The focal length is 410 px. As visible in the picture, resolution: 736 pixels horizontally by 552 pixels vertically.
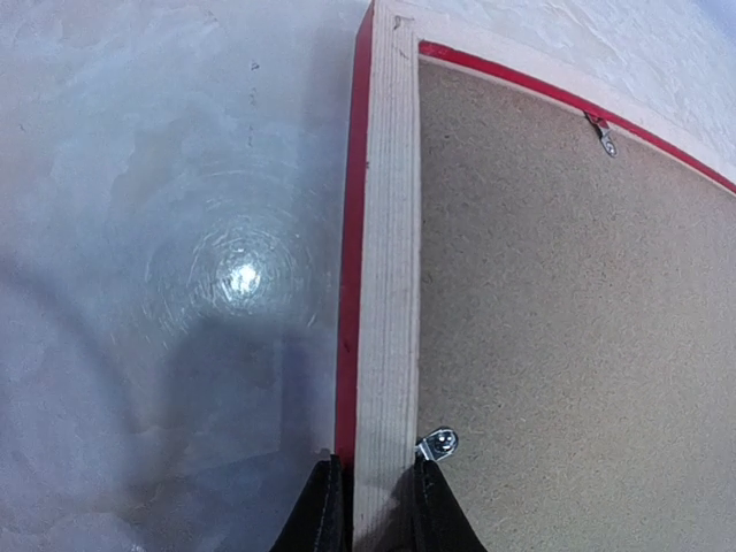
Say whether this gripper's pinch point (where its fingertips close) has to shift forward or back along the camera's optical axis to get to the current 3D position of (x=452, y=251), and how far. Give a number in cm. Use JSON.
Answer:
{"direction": "forward", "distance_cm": 2.0}

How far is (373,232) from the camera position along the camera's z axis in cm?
10.0

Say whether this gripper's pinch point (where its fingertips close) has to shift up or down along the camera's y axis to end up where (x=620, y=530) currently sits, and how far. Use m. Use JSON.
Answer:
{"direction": "down", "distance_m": 0.050}

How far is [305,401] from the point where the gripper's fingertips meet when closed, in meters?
0.027

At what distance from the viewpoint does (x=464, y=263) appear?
114mm

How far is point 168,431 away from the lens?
92 mm

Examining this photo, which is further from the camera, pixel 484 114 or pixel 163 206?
pixel 484 114

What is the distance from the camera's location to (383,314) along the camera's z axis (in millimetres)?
97

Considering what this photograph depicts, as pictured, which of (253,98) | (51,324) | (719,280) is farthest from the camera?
(719,280)

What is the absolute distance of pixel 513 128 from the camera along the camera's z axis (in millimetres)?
130

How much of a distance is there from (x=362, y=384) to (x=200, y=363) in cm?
4.2

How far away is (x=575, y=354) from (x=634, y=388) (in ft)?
0.121

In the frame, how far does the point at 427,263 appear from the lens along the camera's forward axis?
11.1 centimetres

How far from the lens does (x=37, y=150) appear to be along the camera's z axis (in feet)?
0.290

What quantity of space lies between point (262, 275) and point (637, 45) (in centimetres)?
26.2

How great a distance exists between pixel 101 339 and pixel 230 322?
36 millimetres

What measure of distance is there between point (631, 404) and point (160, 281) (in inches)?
6.43

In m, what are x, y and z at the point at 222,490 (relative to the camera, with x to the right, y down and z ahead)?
(-0.039, 0.057, 0.093)

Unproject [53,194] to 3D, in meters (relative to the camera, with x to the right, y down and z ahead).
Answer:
(-0.089, -0.023, 0.089)

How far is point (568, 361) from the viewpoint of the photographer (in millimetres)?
120

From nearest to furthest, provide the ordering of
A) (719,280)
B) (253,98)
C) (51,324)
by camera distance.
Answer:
(51,324) < (253,98) < (719,280)

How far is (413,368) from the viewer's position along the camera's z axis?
0.317ft

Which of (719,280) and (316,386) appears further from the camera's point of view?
(719,280)

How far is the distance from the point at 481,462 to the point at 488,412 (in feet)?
0.050

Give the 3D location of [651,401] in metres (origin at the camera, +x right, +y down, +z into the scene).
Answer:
(0.113, 0.050, 0.130)

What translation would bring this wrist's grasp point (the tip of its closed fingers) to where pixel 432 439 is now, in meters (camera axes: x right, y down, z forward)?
(0.016, -0.007, 0.008)
